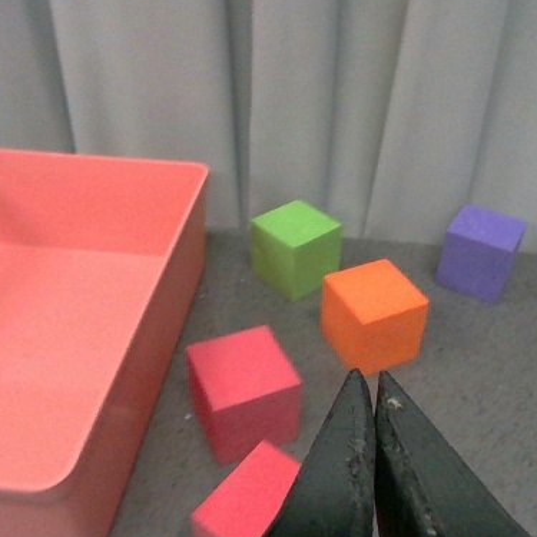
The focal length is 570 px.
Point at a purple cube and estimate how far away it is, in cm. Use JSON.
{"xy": [483, 236], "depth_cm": 51.4}
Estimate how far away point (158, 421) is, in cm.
40.7
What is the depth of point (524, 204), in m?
0.574
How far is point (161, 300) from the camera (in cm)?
38.7
